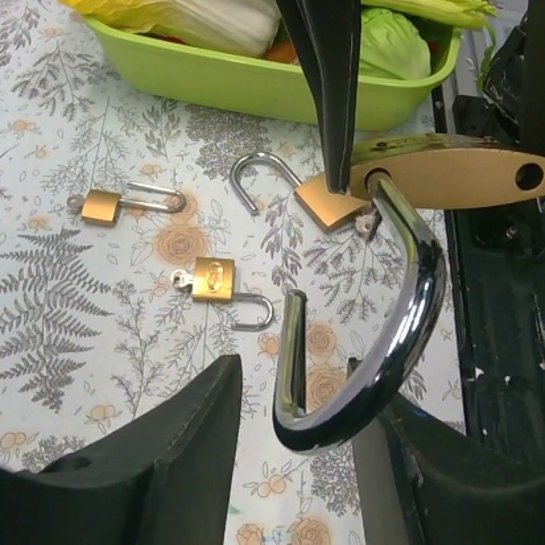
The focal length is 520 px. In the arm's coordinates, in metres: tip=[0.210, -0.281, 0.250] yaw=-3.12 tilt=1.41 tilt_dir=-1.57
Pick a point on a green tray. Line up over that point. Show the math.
Green tray: pixel (169, 70)
Spot straight below the gripper: (293, 369)
Offset right in the image ≈ -0.097 m
Offset up in the image ≈ 0.356 m
Image right, in the arm's axes = (cos(yaw), sin(yaw)) = (cos(-3.12), sin(-3.12)) = (-1.000, -0.022)
Image up, in the arm's axes = (-sin(yaw), cos(yaw)) = (0.022, -1.000)
Move = offset right × image right + offset up × image up = -0.097 × (-1.000, -0.022) + 0.356 × (0.022, -1.000) = (0.105, -0.354) m
Goal = tip + move = (0.210, -0.281) + (0.105, -0.354) = (0.315, -0.635) m
Distance to move = √(0.105² + (-0.354)²) = 0.369 m
Lined up already (within 0.02 m)? 0.369 ≥ 0.02, so no
